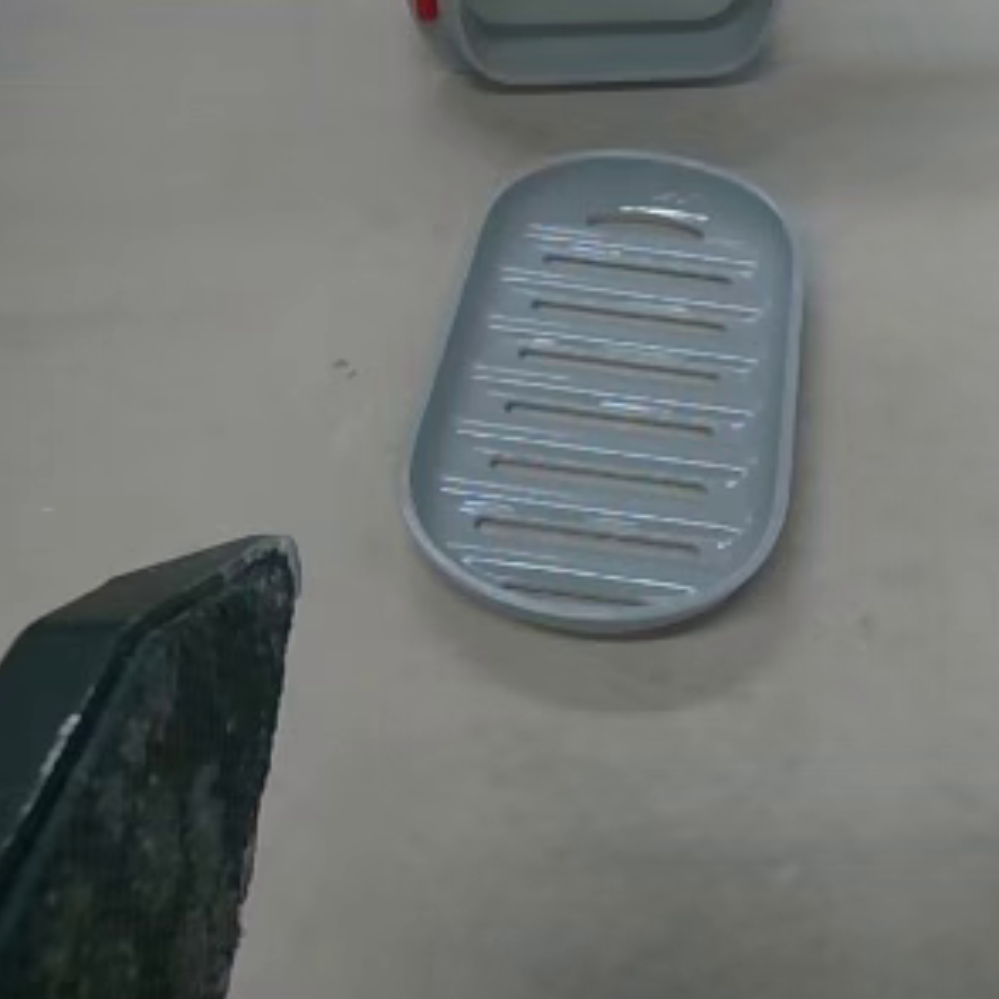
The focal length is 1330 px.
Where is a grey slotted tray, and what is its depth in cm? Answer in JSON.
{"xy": [601, 458], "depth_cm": 19.8}
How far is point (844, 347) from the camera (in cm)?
22.0
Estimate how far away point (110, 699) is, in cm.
6.8
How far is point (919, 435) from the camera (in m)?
0.208
